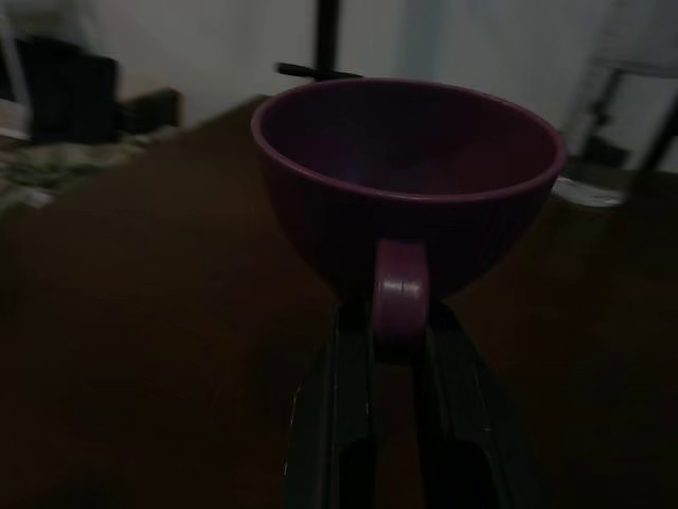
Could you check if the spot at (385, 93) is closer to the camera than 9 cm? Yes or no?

No

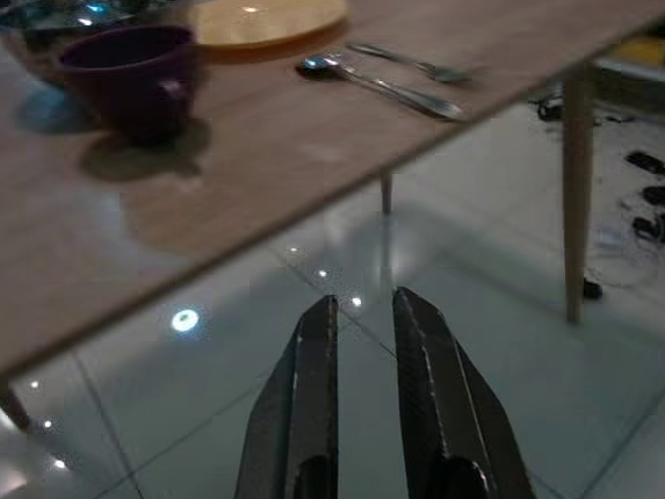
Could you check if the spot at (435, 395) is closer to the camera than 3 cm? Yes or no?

No

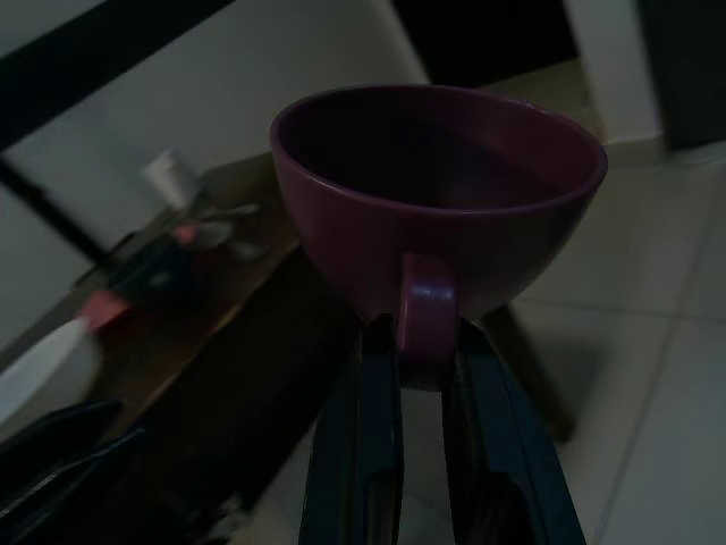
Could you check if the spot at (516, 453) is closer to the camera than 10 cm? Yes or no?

Yes

